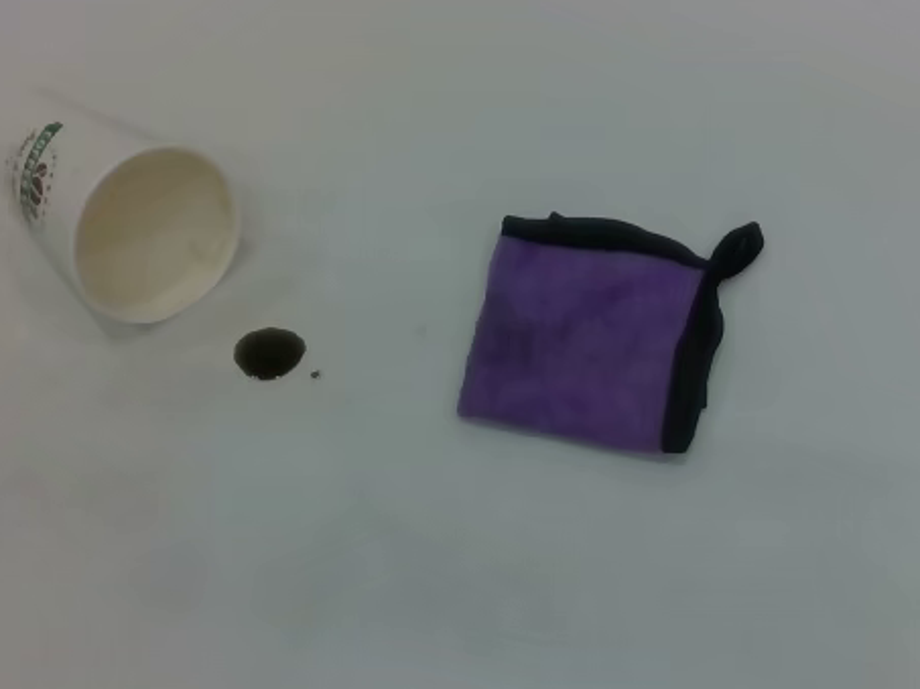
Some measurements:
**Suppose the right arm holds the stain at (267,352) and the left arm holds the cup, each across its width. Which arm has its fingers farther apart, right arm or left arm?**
left arm

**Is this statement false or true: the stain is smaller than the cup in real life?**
true

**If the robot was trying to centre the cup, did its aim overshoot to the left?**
no

